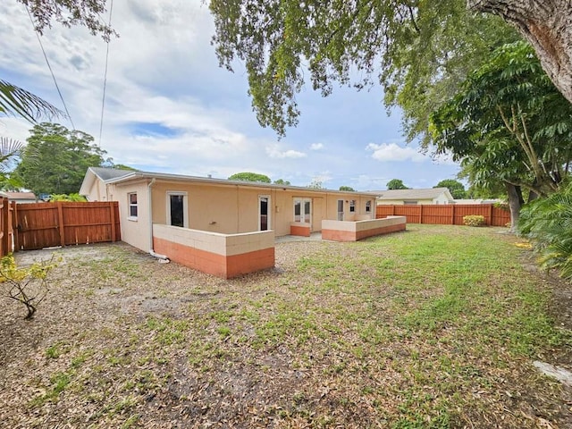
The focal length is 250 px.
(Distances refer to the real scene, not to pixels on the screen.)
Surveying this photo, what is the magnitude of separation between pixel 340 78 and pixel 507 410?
6.54 meters

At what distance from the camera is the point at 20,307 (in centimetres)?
406

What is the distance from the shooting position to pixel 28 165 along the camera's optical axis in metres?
2.88

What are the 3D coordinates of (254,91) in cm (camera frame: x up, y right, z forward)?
(287, -74, 574)

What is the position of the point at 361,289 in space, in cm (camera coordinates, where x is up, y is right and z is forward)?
(-152, 154, 501)

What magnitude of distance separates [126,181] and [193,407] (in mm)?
8932

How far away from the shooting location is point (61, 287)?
16.5ft

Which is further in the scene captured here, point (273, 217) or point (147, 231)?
point (273, 217)

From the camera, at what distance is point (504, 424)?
6.48 feet

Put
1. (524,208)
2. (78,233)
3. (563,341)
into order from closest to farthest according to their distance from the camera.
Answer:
(563,341) → (524,208) → (78,233)

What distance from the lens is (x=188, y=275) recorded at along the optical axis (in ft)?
19.3

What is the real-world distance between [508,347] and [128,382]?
4.34 meters

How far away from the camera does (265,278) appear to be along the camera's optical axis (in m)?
5.67

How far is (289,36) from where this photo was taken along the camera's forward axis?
466 cm

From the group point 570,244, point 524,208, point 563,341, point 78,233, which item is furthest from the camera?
point 78,233

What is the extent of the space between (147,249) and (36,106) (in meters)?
7.08

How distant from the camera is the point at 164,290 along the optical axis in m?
4.93

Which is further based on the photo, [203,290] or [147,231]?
[147,231]

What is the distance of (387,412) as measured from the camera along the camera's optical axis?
81.7 inches

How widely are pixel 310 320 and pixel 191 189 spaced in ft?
22.8

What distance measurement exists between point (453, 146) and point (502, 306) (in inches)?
196

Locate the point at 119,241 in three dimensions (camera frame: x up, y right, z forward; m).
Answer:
(-1.15, -7.03, 10.36)

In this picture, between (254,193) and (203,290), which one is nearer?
(203,290)
